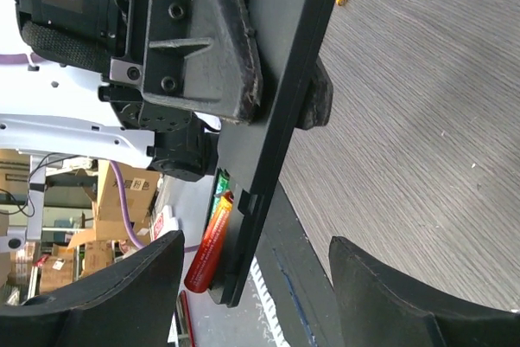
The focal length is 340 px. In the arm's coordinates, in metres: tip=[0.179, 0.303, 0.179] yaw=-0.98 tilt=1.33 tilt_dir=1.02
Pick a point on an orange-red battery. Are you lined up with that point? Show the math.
Orange-red battery: at (202, 271)
Where the gripper would land if lowered vertically: (462, 251)
Gap right in the image ≈ 0.004 m
Gap up in the image ≈ -0.014 m
Image right, in the arm's axes = (cos(yaw), sin(yaw)) = (cos(-0.98), sin(-0.98)) = (0.557, -0.830)
Image up, in the arm's axes = (-sin(yaw), cos(yaw)) = (0.830, 0.557)
Move = gap right × image right + gap up × image up = 0.004 × (0.557, -0.830) + (-0.014) × (0.830, 0.557) = (-0.009, -0.011) m
Target = tip + move = (0.179, 0.303) + (-0.009, -0.011) = (0.170, 0.292) m
Length of the move = √((-0.009)² + (-0.011)²) = 0.014 m
Lined up (within 0.02 m)? 0.014 < 0.02, so yes
